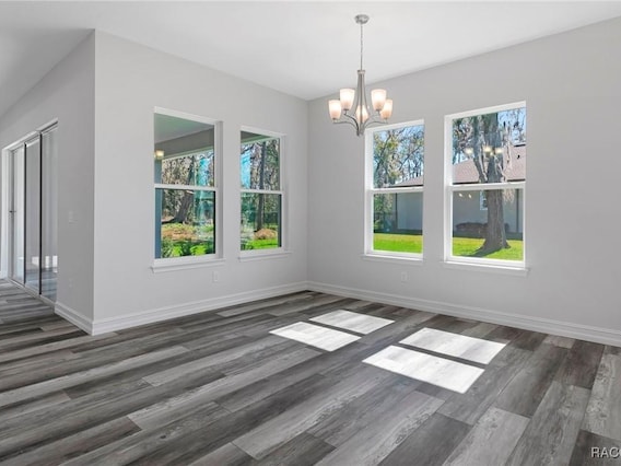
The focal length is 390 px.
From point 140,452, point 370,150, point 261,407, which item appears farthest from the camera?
point 370,150

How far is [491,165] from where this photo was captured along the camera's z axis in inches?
167

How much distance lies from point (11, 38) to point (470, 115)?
4.87m

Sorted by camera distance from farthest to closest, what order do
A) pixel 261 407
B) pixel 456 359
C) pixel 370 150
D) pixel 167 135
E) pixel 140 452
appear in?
pixel 370 150, pixel 167 135, pixel 456 359, pixel 261 407, pixel 140 452

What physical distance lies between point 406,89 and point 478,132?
1.08 metres

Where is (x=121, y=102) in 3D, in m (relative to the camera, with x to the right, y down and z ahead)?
(-1.88, -1.31, 3.96)

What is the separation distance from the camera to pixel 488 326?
4.00m

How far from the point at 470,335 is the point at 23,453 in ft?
11.2

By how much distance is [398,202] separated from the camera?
16.5ft

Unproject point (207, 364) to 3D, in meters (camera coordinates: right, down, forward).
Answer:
(-0.79, 1.01, 3.02)

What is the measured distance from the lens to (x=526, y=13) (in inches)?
131

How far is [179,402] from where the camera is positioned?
2413 millimetres

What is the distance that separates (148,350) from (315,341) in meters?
1.43

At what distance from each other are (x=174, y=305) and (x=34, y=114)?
3.40m

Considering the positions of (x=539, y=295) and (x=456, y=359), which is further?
(x=539, y=295)

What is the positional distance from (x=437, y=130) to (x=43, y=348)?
4519 mm

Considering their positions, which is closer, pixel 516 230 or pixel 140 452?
pixel 140 452

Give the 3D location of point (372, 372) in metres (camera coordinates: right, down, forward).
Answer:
(0.46, 1.03, 2.86)

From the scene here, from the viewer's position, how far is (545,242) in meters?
3.78

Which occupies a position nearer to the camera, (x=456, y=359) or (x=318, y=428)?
(x=318, y=428)

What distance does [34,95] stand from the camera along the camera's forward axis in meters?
5.38

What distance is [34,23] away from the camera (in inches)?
144

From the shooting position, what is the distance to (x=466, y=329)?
3.88m
